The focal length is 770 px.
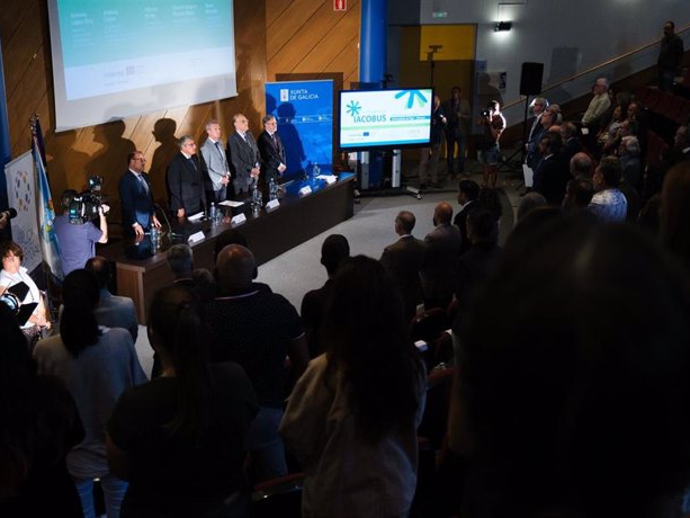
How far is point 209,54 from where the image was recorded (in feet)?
28.8

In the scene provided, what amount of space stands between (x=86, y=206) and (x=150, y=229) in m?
1.14

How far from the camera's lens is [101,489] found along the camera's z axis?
11.0 feet

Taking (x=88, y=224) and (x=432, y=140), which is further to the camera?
(x=432, y=140)

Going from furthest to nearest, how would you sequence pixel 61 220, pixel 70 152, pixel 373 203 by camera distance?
pixel 373 203 > pixel 70 152 > pixel 61 220

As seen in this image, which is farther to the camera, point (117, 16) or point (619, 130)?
point (619, 130)

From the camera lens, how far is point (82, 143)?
23.7 ft

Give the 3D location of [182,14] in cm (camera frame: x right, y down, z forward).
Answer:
(-172, -260, 815)

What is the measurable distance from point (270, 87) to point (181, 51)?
4.39 ft

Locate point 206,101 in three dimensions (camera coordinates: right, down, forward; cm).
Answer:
(-161, -182, 890)

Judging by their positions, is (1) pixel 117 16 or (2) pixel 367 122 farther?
(2) pixel 367 122

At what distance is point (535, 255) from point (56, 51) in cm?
677

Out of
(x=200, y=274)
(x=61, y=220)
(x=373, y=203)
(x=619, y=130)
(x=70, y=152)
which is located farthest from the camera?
(x=373, y=203)

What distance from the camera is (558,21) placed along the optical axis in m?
13.1

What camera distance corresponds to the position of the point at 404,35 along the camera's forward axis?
12566mm

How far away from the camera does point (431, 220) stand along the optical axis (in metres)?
9.50

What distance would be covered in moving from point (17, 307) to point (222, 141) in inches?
203

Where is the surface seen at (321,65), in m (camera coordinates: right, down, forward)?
(-0.33, -2.67, 10.61)

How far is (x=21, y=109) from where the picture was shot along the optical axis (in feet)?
21.4

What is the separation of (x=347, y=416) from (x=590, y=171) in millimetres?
4961

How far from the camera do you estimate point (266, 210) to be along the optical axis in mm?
7812

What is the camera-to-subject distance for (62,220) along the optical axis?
5.82 meters

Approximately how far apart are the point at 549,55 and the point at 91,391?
1205 centimetres
